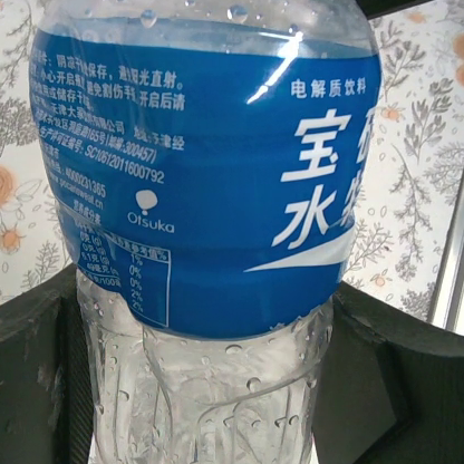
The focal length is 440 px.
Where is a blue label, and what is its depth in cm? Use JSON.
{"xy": [204, 171], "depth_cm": 6.0}
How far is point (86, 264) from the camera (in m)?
0.079
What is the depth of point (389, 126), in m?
0.423
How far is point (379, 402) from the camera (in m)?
0.069
